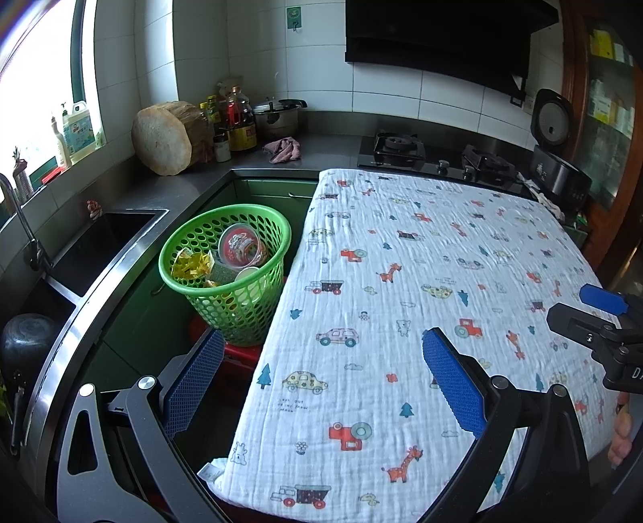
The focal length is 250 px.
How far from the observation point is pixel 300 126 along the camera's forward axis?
1.126m

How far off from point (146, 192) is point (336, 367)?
874 mm

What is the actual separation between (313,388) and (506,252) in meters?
0.466

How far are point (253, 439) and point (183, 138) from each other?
0.868 m

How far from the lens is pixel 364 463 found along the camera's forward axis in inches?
7.37

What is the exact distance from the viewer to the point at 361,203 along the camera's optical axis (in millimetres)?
560

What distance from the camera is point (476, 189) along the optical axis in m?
0.654

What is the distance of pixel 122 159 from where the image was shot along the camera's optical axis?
726 mm

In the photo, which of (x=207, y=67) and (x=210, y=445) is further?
(x=207, y=67)

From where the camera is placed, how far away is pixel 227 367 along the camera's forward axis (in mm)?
590

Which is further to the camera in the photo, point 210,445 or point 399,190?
point 210,445

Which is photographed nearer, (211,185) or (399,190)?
(399,190)

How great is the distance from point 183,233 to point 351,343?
42.2 centimetres

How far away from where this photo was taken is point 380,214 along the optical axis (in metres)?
0.526

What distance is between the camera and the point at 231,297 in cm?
38.6

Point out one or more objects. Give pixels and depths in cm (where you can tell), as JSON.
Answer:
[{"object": "red-lidded cup", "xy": [240, 246], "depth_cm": 48.4}, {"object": "white cup", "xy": [247, 276]}, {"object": "green plastic basket", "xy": [209, 225], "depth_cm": 53.6}, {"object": "gas hob", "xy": [438, 155]}, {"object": "pink rag", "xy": [283, 150], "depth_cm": 84.0}, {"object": "steel sink", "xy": [101, 241]}]

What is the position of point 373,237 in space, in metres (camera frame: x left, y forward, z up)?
(-0.094, 0.460, 0.041)

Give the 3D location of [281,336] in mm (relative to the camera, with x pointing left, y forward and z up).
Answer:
(54, 307, -100)
